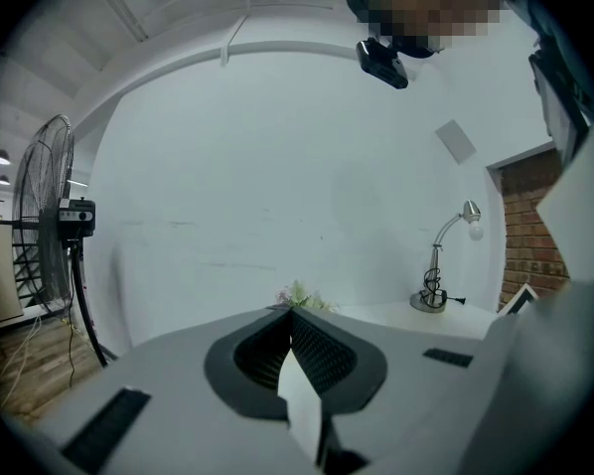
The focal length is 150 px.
Tell me the distance from the camera to the surface at column 173, row 189.
495 mm
Tell me the distance from the camera to the surface at column 398, row 237.
540 mm
Tell me the distance from the camera to the surface at column 421, row 293.
512 mm
Tell me the distance from the camera to the surface at column 306, row 357.
85 mm
